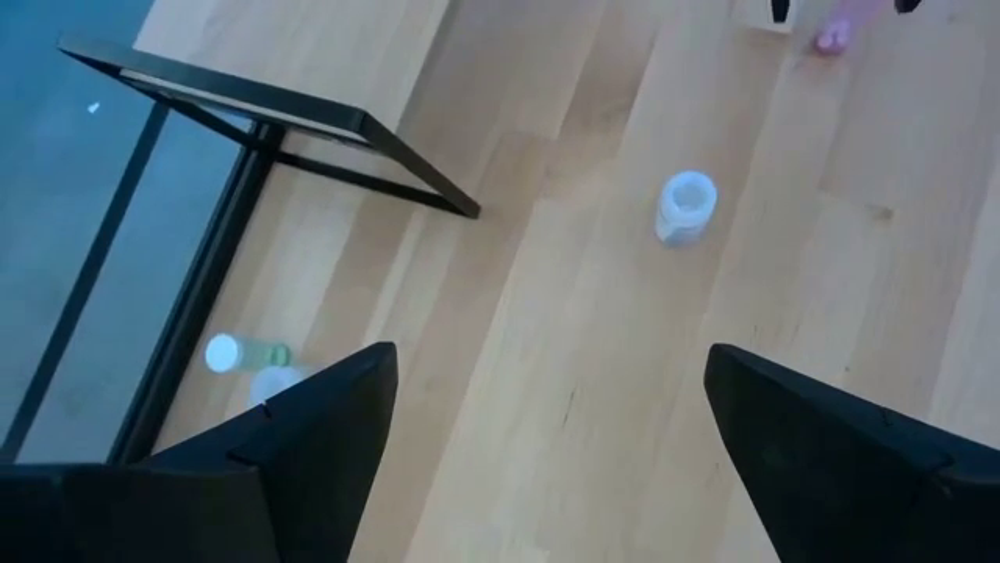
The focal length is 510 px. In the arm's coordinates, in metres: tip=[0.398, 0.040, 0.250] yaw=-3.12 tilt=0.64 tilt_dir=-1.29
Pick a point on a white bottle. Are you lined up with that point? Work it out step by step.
White bottle: pixel (689, 196)
Going straight down, the gripper lands at: (591, 410)
Offset right in the image ≈ 0.069 m
Offset up in the image ≈ 0.127 m
Image right, in the arm's axes = (cos(yaw), sin(yaw)) = (cos(-3.12), sin(-3.12)) = (-1.000, -0.022)
Image up, in the arm's axes = (-sin(yaw), cos(yaw)) = (0.022, -1.000)
Move = offset right × image right + offset up × image up = 0.069 × (-1.000, -0.022) + 0.127 × (0.022, -1.000) = (-0.066, -0.129) m
New position = tip + move = (0.398, 0.040) + (-0.066, -0.129) = (0.332, -0.089) m
Length of the move = √((-0.066)² + (-0.129)²) = 0.145 m
Lined up (within 0.02 m)? 0.145 ≥ 0.02, so no
